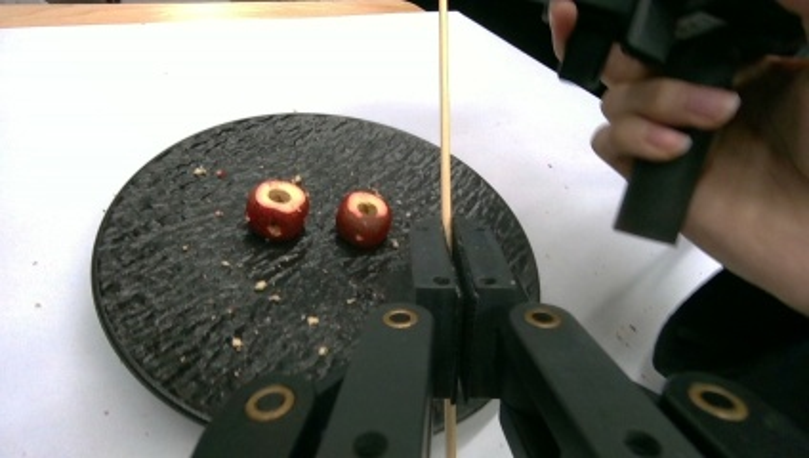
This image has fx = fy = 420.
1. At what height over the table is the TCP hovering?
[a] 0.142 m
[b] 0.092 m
[b]
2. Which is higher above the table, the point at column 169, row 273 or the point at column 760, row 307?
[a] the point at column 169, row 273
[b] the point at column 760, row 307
[b]
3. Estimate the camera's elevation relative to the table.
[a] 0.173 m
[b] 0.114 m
[a]
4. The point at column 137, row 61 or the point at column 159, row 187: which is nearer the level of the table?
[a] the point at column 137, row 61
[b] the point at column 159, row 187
[a]
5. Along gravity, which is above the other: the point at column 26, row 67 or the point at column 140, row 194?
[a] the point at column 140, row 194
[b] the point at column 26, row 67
[a]
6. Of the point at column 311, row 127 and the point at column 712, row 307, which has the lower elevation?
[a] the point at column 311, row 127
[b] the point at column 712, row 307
[a]
